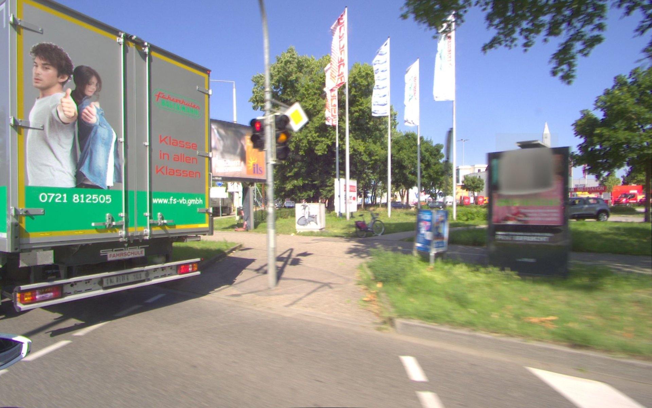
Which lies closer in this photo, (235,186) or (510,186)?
(510,186)

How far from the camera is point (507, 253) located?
262 inches

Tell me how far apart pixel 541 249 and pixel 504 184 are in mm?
1358

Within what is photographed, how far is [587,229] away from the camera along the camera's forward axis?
1374cm

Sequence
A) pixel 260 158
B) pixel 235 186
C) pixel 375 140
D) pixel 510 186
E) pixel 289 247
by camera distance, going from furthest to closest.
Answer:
pixel 375 140
pixel 235 186
pixel 260 158
pixel 289 247
pixel 510 186

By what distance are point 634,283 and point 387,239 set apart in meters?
7.94

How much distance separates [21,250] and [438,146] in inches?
1430

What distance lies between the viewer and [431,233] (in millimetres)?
6929

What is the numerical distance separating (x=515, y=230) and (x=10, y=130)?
25.3 ft

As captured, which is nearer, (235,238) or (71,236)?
(71,236)

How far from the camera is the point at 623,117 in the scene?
1510 cm

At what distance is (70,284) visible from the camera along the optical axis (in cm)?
672

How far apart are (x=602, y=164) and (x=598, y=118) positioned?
2094 millimetres

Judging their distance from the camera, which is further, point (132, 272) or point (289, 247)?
point (289, 247)

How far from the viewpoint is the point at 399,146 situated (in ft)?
128

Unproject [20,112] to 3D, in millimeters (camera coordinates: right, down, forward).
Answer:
(-2937, -901, 3199)

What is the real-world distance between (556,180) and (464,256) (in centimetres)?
317

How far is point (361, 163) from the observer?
44.2 meters

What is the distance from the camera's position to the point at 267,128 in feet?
20.2

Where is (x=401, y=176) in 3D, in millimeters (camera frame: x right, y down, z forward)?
(7961, -3457, 35506)

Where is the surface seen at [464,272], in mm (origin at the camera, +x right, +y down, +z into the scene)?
(2715, 1180, 6561)

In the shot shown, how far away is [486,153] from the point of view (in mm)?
6688

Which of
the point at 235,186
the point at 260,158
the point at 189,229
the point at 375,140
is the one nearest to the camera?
the point at 189,229
